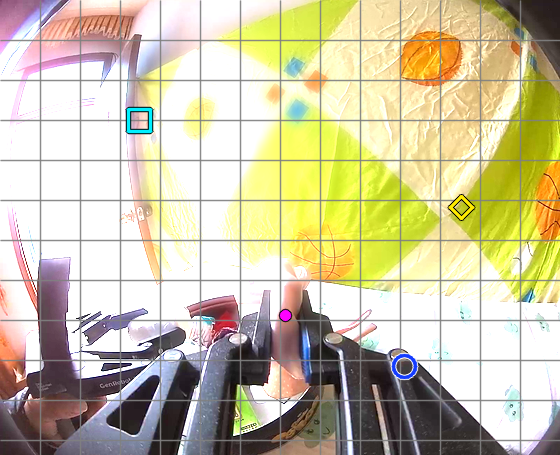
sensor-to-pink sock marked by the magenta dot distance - 90 mm
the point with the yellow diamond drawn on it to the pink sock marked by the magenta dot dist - 374 mm
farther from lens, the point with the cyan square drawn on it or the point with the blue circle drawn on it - the point with the cyan square drawn on it
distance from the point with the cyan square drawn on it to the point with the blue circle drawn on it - 1029 mm
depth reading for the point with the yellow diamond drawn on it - 275 mm
